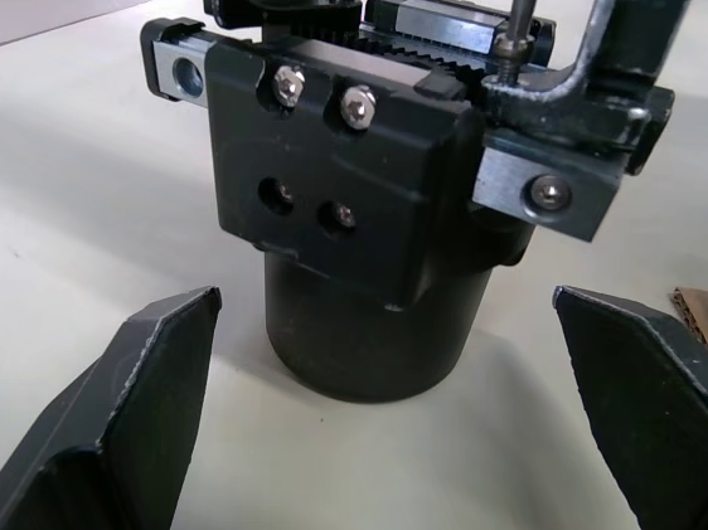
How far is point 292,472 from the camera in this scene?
9.3 cm

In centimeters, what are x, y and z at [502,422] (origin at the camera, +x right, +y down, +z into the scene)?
(3.2, 3.4, 10.6)

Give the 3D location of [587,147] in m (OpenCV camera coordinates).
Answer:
(0.029, -0.015, 0.062)

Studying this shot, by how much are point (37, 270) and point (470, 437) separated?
113 mm

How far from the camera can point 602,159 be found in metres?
0.061

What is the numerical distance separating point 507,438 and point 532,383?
0.69 inches

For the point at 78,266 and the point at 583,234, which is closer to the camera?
the point at 583,234

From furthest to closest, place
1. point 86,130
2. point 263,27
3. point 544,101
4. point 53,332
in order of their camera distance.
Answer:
point 86,130, point 53,332, point 263,27, point 544,101

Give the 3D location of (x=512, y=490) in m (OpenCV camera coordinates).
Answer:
(0.030, 0.043, 0.094)

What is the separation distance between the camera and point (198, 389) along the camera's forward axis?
0.305 feet

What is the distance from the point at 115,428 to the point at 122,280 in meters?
0.076

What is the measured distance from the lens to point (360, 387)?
0.334 ft

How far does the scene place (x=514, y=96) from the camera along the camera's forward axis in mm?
63

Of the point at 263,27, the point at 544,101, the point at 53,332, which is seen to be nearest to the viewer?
the point at 544,101

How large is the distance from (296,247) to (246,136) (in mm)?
17

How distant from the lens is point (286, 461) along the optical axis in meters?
0.094

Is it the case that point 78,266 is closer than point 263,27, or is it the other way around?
point 263,27

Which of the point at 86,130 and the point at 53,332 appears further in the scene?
the point at 86,130

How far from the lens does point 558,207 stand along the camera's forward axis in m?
0.063

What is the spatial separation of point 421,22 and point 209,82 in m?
0.046

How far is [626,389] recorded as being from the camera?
0.076 meters

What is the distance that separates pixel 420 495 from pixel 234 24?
0.292 feet

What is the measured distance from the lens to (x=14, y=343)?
10.8 cm
